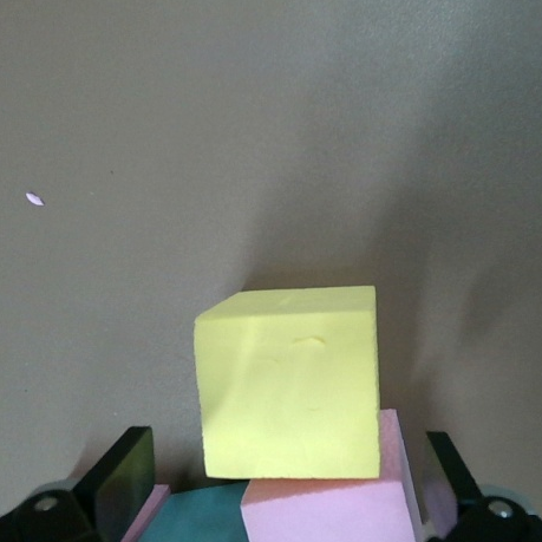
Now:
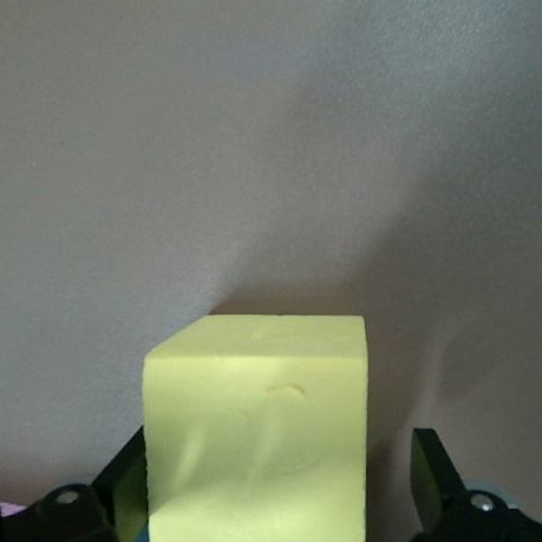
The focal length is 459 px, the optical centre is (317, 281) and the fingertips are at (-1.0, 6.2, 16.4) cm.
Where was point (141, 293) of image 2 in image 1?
[194, 288]
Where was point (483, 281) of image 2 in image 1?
[487, 233]
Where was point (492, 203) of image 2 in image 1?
[485, 164]
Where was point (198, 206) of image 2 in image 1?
[232, 206]
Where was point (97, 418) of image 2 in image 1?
[172, 401]
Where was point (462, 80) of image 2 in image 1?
[442, 62]
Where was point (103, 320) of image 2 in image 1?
[166, 316]
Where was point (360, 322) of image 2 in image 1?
[372, 289]
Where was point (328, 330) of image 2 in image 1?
[344, 295]
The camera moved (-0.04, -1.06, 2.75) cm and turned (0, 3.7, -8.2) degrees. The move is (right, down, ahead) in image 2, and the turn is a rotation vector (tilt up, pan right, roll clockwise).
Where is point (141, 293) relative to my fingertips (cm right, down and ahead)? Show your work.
In image 1: (194, 288)
Lens distortion: small
Without the rotation = (194, 288) rotated by (0, -3.7, 8.2) degrees = (162, 268)
Shift in y = 268 - 293 = -25 px
Pixels from centre = 268 - 281 = -13 px
Depth = (focal length * move down - pixels from centre * move ahead) / shift = (459 * (-1.06) - (-13) * 2.75) / (-25) = (-486.54 - (-35.75)) / (-25) = -450.79 / (-25) = 18.0 cm
Right of the camera = (x - centre x) * depth / focal length = (141 - 317) * 18.0 / 459 = -6.9 cm
Down from the camera = (y - centre y) * depth / focal length = (293 - 281) * 18.0 / 459 = 0.5 cm
From the fingertips = (right, down, depth) - fingertips = (-6.9, 0.5, 18.0) - (-1.0, 6.2, 16.4) = (-5.9, -5.7, 1.6) cm
Between the fingers? no
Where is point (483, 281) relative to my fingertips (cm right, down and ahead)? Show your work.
In image 1: (487, 233)
Lens distortion: small
Without the rotation = (487, 233) rotated by (0, -3.7, 8.2) degrees = (459, 256)
Shift in y = 256 - 281 = -25 px
Pixels from centre = 256 - 281 = -25 px
Depth = (focal length * move down - pixels from centre * move ahead) / shift = (459 * (-1.06) - (-25) * 2.75) / (-25) = (-486.54 - (-68.75)) / (-25) = -417.79 / (-25) = 16.7 cm
Right of the camera = (x - centre x) * depth / focal length = (483 - 317) * 16.7 / 459 = 6.0 cm
Down from the camera = (y - centre y) * depth / focal length = (281 - 281) * 16.7 / 459 = 0.0 cm
From the fingertips = (right, down, depth) - fingertips = (6.0, 0.0, 16.7) - (-1.0, 6.2, 16.4) = (7.0, -6.2, 0.3) cm
Between the fingers? no
